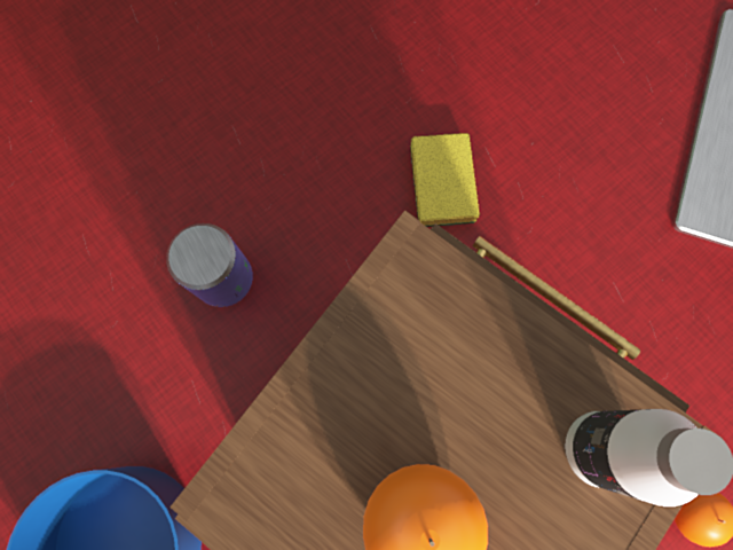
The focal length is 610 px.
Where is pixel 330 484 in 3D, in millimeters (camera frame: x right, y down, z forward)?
(-24, 138, 399)

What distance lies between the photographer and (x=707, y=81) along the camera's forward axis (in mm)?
807

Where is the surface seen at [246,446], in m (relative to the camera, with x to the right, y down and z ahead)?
(-0.080, 0.114, 0.405)

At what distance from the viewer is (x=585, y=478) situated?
1.268 ft

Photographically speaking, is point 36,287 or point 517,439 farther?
point 36,287

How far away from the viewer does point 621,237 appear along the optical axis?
765mm

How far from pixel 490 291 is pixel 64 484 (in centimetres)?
48.5

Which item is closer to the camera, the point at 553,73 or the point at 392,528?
the point at 392,528

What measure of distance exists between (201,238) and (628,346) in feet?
1.42

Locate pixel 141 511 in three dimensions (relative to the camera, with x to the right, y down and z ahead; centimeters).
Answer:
(-25.5, 26.8, 68.7)

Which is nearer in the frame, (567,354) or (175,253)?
(567,354)

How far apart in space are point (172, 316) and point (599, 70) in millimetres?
648

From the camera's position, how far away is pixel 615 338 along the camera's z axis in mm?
498

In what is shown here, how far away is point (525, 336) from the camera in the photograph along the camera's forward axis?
0.42 meters

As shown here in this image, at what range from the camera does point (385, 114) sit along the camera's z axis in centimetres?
80.6

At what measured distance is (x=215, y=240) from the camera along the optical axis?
0.65 meters

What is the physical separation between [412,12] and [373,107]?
0.509ft

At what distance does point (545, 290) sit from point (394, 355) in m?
0.16

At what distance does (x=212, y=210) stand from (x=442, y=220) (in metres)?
0.29

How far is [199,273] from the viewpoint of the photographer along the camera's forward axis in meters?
0.64

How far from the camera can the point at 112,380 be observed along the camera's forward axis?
72.5cm

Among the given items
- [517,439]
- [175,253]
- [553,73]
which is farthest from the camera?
[553,73]

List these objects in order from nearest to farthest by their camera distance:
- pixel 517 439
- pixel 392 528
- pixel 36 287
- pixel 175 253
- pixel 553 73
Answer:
pixel 392 528
pixel 517 439
pixel 175 253
pixel 36 287
pixel 553 73
